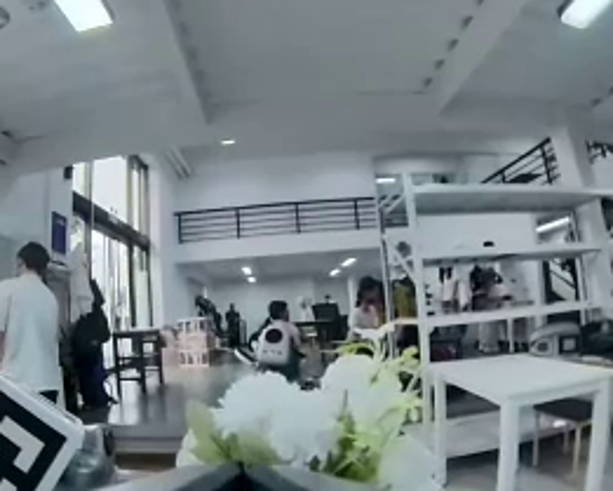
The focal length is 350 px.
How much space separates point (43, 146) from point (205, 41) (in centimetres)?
185.1

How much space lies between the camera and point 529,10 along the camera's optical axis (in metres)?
2.08

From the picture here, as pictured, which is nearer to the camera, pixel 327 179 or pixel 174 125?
pixel 174 125

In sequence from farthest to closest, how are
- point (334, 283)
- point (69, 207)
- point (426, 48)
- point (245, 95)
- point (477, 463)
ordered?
point (334, 283) → point (69, 207) → point (245, 95) → point (426, 48) → point (477, 463)

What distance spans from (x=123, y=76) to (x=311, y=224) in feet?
10.45

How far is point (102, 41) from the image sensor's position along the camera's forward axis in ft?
6.28

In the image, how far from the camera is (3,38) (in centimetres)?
159.2

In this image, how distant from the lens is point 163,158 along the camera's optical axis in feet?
15.14

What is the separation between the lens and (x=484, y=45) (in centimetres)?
216.0

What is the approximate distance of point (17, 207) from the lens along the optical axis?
2.74 meters

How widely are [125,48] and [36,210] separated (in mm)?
2123

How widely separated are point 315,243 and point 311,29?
3079mm

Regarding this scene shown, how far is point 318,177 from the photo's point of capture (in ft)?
16.52

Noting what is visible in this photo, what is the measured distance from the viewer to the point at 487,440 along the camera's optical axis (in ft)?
6.92

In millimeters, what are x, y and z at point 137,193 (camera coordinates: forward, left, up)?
(4574, 2325, 764)

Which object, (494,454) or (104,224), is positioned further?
(104,224)

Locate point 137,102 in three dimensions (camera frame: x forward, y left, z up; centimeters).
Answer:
(263.1, 134.5, 121.4)

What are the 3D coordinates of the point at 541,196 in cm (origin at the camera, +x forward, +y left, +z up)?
(254.9, -179.5, 40.1)

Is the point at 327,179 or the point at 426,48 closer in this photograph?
the point at 426,48

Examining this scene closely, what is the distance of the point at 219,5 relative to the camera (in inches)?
74.36

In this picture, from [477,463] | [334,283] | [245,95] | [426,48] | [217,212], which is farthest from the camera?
[334,283]

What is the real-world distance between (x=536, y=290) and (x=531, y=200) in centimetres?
287.0

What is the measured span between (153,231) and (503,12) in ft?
14.70
